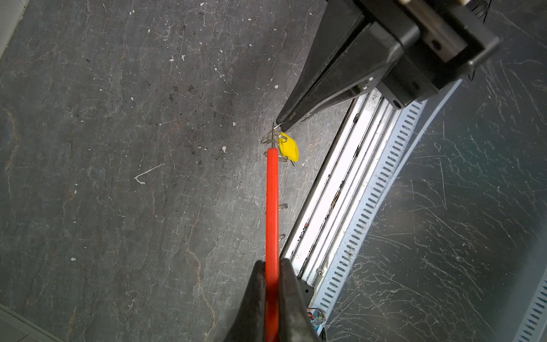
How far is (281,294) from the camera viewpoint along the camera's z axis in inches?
2.99

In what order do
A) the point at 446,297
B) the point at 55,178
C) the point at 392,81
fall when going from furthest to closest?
the point at 55,178 → the point at 446,297 → the point at 392,81

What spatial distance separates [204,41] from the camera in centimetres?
39.9

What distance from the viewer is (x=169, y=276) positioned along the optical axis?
39.0 centimetres

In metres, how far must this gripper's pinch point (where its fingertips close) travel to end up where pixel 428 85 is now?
0.13

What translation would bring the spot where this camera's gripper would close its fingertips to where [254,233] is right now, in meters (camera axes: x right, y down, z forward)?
(-0.038, 0.084, 0.294)

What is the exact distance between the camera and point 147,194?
394mm

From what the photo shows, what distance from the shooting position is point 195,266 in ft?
1.28

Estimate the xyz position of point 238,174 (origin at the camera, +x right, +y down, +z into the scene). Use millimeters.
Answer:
(-71, 24, 391)

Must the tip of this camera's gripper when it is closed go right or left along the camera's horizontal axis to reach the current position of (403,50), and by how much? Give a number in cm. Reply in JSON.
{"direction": "right", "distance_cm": 6.5}

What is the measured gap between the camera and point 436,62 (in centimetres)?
10.3

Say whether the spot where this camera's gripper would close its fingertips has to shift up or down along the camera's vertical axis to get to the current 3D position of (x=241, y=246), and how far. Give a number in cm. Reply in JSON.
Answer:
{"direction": "down", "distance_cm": 11.0}

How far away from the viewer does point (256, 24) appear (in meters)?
0.40

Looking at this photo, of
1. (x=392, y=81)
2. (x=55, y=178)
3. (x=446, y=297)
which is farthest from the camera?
(x=55, y=178)

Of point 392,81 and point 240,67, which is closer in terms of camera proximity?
point 392,81

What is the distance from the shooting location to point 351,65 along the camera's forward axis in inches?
4.07

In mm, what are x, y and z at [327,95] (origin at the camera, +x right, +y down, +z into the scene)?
(33, -37, 116)

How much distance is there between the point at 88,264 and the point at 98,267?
0.02 metres

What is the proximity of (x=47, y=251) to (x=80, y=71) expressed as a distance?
0.36 m

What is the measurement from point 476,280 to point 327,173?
0.35 m

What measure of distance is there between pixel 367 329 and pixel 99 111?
68.3cm

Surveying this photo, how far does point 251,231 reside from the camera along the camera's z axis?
0.39m

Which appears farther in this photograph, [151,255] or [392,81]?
[151,255]

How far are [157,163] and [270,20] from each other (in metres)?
0.36

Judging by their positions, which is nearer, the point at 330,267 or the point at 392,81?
the point at 392,81

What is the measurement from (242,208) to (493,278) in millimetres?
506

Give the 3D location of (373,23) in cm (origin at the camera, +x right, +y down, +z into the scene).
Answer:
(4.9, -6.3, 9.4)
